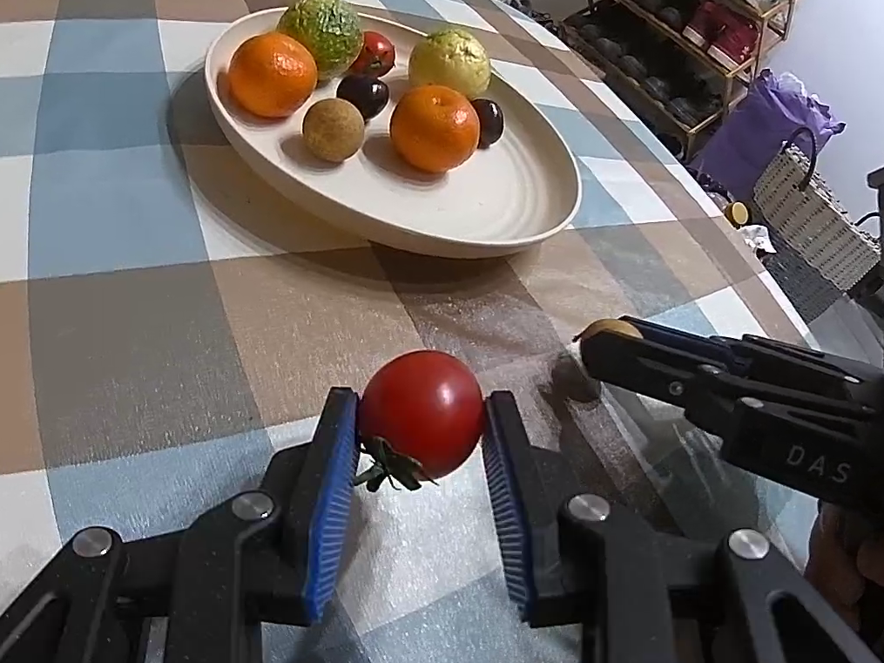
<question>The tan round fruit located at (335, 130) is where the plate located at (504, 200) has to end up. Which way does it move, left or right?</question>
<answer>Left</answer>
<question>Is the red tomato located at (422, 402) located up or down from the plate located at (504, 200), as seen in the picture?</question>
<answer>Down</answer>
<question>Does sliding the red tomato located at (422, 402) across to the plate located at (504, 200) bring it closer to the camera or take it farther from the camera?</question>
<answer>Farther</answer>
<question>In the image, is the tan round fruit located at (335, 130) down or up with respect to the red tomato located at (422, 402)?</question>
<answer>Up</answer>
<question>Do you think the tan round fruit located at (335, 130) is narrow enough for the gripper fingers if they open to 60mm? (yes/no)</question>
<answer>Yes</answer>
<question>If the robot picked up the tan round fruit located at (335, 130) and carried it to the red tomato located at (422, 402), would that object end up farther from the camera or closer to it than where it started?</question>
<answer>Closer</answer>
